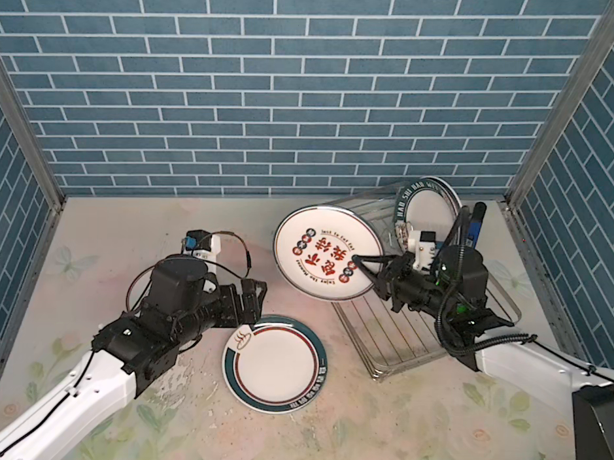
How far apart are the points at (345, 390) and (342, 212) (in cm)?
33.9
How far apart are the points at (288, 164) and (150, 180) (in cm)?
35.8
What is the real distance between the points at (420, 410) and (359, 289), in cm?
27.1
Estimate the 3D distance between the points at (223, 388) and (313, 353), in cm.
18.6
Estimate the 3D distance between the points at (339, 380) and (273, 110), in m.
0.593
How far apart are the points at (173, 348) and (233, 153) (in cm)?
66.5
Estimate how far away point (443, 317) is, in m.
0.695
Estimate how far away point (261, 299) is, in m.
0.744
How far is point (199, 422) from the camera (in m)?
0.876
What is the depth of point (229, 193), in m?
1.270
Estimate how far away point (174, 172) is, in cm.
121.8
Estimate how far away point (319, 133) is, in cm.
111.7
